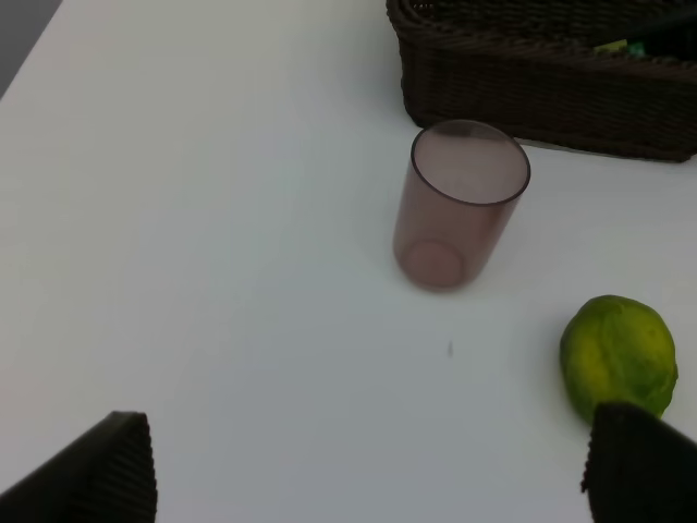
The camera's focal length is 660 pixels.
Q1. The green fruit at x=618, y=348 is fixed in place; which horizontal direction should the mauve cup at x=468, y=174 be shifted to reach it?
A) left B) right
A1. B) right

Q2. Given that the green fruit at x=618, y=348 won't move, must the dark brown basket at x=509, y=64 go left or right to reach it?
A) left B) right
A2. B) right

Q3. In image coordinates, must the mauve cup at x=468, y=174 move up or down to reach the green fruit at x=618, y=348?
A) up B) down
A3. B) down

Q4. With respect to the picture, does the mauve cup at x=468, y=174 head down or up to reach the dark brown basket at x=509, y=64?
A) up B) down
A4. A) up

